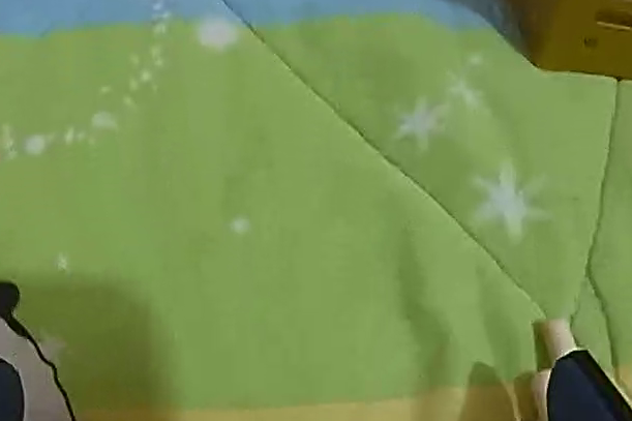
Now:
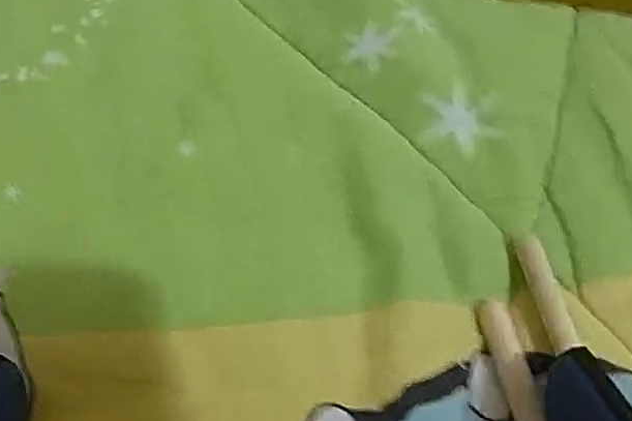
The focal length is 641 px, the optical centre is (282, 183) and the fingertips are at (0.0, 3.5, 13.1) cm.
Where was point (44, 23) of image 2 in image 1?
[92, 82]
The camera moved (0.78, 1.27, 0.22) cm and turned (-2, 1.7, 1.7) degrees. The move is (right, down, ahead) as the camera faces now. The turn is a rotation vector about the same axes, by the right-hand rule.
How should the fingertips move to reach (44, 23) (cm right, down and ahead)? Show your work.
Match in image 1: (92, 82)
Lens distortion: too large to triangulate
Estimated depth ≈ 17.1 cm
Right of the camera ≈ -6.8 cm
Down from the camera ≈ -4.6 cm
Offset = (right, down, depth) - fingertips = (-6.8, -4.6, 17.1) - (0.0, 3.5, 13.1) = (-6.8, -8.1, 4.0) cm
Between the fingers? no
